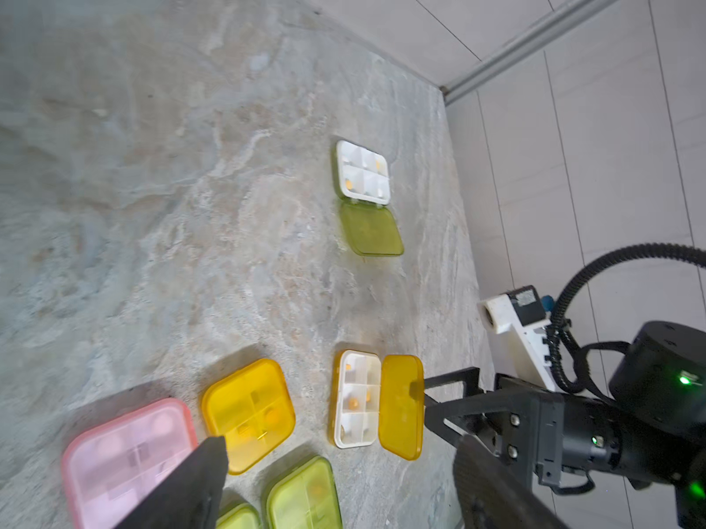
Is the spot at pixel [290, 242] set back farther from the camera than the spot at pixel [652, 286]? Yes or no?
No.
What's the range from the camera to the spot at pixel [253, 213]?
The estimated depth of the spot at pixel [253, 213] from the camera is 28.4 centimeters.
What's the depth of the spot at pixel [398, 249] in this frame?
The spot at pixel [398, 249] appears at a camera distance of 41.1 centimeters.
